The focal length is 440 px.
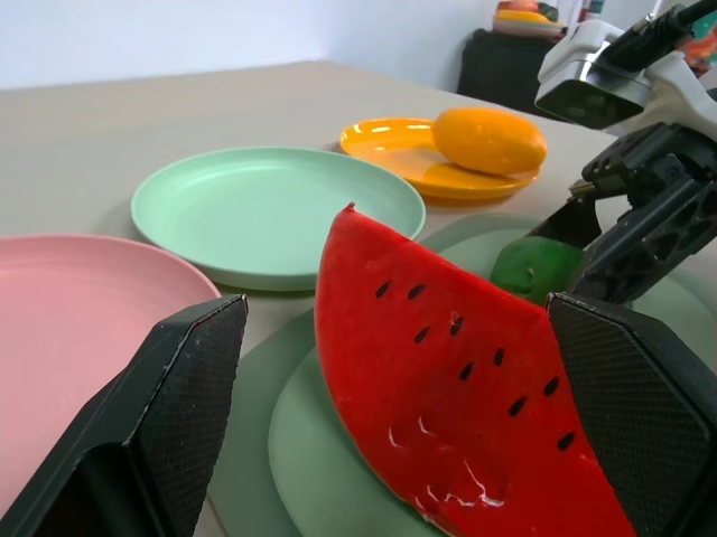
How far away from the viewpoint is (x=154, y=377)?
2.50 inches

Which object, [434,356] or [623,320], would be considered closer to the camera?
[623,320]

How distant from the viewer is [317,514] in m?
0.140

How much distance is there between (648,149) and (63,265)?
0.296 m

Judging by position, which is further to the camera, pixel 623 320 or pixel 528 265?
pixel 528 265

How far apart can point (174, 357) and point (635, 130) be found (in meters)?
0.223

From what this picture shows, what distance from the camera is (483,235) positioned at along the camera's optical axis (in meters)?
0.323

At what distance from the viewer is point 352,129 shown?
46.7cm

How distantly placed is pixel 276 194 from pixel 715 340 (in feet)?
0.994

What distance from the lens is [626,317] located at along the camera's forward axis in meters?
0.078

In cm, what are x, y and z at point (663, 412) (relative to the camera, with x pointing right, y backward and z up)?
(4.4, -6.3, -2.1)

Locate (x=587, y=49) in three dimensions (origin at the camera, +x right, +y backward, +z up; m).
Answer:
(0.099, -0.188, 0.095)

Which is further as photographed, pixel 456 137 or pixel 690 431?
pixel 456 137

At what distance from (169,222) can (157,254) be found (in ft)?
0.208

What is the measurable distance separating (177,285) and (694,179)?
0.783ft

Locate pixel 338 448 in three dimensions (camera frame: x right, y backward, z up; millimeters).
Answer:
(-7, -161, -65)

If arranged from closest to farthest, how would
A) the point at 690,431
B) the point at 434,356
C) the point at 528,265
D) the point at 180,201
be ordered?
the point at 690,431, the point at 434,356, the point at 528,265, the point at 180,201

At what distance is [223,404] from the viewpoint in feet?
0.277

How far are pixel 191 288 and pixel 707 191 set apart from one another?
23.3 cm

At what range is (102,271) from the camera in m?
0.238

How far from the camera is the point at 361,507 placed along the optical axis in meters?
0.143

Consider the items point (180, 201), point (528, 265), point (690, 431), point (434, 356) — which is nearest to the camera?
point (690, 431)

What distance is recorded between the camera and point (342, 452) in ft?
0.525
